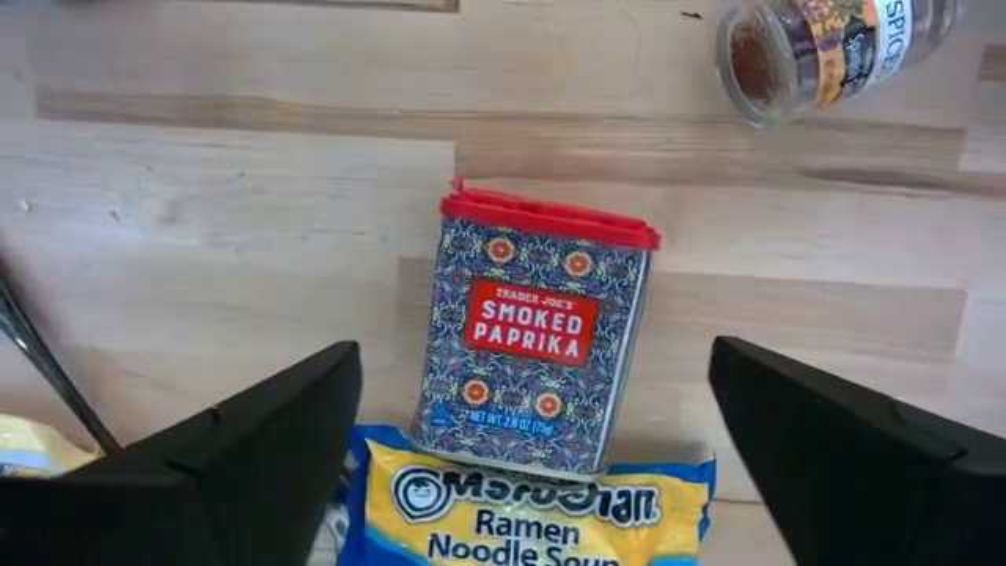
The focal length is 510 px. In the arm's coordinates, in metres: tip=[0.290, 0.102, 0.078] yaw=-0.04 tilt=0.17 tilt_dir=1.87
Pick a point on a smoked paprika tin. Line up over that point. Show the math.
Smoked paprika tin: at (543, 264)
Where the gripper would land: (545, 321)
Error right in the image ~ -0.002 m
Error up in the image ~ 0.016 m
Image right, in the arm's axes = (cos(yaw), sin(yaw)) = (cos(-0.04), sin(-0.04)) = (0.999, -0.040)
Image up, in the arm's axes = (-sin(yaw), cos(yaw)) = (0.040, 0.999)
Move = error right * image right + error up * image up = -0.002 * (0.999, -0.040) + 0.016 * (0.040, 0.999) = (-0.001, 0.016) m
Goal = tip + move = (0.290, 0.102) + (-0.001, 0.016) = (0.289, 0.118) m
Distance to move = sqrt((-0.001)**2 + 0.016**2) = 0.016 m
Lined up before moving (within 0.02 m)? 0.016 < 0.02, so yes
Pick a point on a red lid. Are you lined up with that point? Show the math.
Red lid: at (488, 206)
Where the gripper would land: (545, 321)
Error right in the image ~ -0.016 m
Error up in the image ~ 0.032 m
Image right, in the arm's axes = (cos(yaw), sin(yaw)) = (cos(-0.04), sin(-0.04)) = (0.999, -0.040)
Image up, in the arm's axes = (-sin(yaw), cos(yaw)) = (0.040, 0.999)
Move = error right * image right + error up * image up = -0.016 * (0.999, -0.040) + 0.032 * (0.040, 0.999) = (-0.015, 0.033) m
Goal = tip + move = (0.290, 0.102) + (-0.015, 0.033) = (0.275, 0.135) m
Distance to move = sqrt((-0.015)**2 + 0.033**2) = 0.036 m
Lined up (within 0.02 m)? 0.036 >= 0.02, so no
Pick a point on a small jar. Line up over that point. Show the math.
Small jar: at (805, 49)
Where the gripper would land: (545, 321)
Error right in the image ~ 0.072 m
Error up in the image ~ 0.076 m
Image right, in the arm's axes = (cos(yaw), sin(yaw)) = (cos(-0.04), sin(-0.04)) = (0.999, -0.040)
Image up, in the arm's axes = (-sin(yaw), cos(yaw)) = (0.040, 0.999)
Move = error right * image right + error up * image up = 0.072 * (0.999, -0.040) + 0.076 * (0.040, 0.999) = (0.075, 0.073) m
Goal = tip + move = (0.290, 0.102) + (0.075, 0.073) = (0.365, 0.175) m
Distance to move = sqrt(0.075**2 + 0.073**2) = 0.105 m
Lined up before moving (within 0.02 m)? 0.105 >= 0.02, so no
